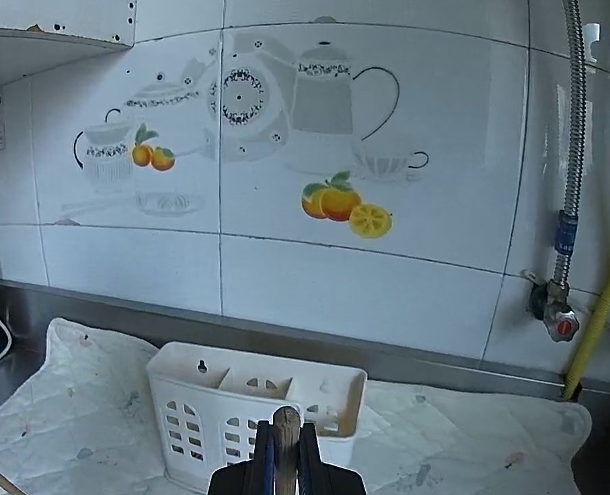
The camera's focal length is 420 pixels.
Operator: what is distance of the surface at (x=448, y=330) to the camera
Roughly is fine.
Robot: ~45 centimetres
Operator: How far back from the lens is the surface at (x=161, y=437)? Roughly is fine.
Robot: ~36 centimetres
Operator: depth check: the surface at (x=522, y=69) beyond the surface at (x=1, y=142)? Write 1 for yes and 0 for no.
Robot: 0
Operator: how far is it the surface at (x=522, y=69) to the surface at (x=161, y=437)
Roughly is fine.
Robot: ~53 centimetres
